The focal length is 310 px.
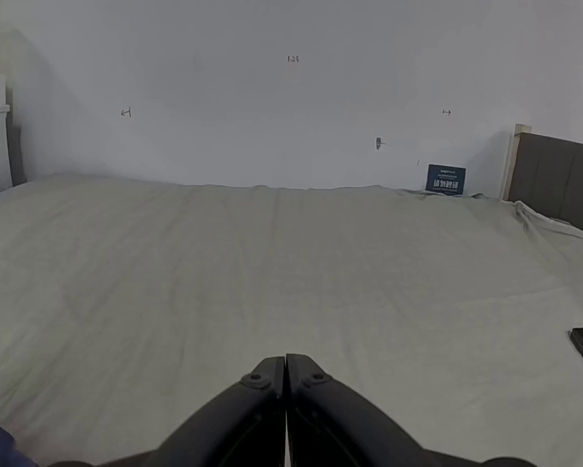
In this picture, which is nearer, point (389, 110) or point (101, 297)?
point (101, 297)

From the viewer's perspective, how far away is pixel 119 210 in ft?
2.429

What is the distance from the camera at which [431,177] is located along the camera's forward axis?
1.159 m

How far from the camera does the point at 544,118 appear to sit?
1045 millimetres

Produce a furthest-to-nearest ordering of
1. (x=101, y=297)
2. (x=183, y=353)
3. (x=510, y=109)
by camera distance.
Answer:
(x=510, y=109)
(x=101, y=297)
(x=183, y=353)

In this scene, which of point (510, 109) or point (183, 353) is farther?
point (510, 109)

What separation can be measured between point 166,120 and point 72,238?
0.679 metres

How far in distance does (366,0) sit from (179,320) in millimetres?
1173

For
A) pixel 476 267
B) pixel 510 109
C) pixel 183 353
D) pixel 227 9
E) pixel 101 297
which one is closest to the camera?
pixel 183 353

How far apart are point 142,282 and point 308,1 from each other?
1057 millimetres

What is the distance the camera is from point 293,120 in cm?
107.8

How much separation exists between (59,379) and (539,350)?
60.3 centimetres

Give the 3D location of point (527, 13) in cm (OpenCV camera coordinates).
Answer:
(104.6, -95.6, 86.8)

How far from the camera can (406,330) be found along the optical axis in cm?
38.2

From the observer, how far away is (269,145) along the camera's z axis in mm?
1108

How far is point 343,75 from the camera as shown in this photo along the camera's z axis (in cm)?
101.5

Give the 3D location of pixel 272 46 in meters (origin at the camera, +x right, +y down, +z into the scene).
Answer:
(-0.069, -0.663, 0.973)

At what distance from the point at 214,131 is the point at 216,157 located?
0.312ft

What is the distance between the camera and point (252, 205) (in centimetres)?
84.1

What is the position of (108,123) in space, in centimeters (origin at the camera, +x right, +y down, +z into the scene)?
(-73.6, -43.7, 105.8)

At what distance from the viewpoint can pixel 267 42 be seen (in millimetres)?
969

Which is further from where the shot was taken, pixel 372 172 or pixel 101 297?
pixel 372 172

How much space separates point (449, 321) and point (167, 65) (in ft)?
3.861
